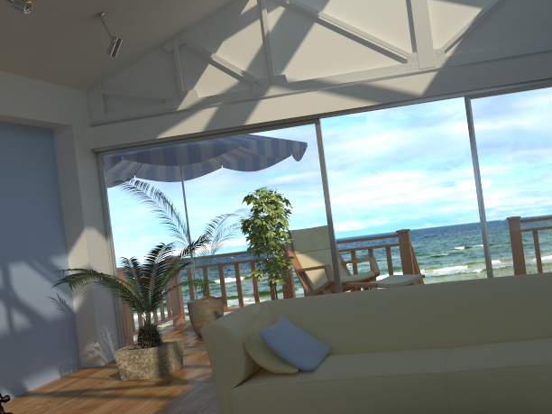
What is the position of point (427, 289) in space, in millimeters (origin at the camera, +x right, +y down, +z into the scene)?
(863, 468, 4559)

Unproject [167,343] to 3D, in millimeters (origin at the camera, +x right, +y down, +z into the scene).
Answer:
(-898, 1126, 6643)

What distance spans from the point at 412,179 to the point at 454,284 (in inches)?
354

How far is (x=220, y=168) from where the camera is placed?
739 cm

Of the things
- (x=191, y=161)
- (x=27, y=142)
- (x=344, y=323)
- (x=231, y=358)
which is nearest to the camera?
(x=231, y=358)

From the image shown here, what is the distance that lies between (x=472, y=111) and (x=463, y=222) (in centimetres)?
672

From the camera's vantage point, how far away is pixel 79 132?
7.42 m

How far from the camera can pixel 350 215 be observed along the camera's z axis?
13496mm

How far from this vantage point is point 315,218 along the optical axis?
7175mm

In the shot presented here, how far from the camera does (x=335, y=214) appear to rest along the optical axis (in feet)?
44.3

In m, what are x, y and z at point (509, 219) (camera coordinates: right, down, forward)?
(1.96, 0.11, 6.70)

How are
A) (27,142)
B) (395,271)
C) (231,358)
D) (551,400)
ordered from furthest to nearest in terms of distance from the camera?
1. (395,271)
2. (27,142)
3. (231,358)
4. (551,400)

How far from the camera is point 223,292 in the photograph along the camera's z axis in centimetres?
741

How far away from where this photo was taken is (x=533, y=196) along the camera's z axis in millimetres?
6640

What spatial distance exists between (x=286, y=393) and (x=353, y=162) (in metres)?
9.76

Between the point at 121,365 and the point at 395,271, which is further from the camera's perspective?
the point at 395,271

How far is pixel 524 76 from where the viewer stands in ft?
21.6

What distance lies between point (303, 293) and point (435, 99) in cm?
207

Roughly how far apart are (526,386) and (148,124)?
4710 mm

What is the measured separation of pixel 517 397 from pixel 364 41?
13.4ft

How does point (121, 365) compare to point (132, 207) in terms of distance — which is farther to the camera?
point (132, 207)

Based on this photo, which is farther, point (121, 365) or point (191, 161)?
point (191, 161)

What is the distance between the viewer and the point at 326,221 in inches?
281
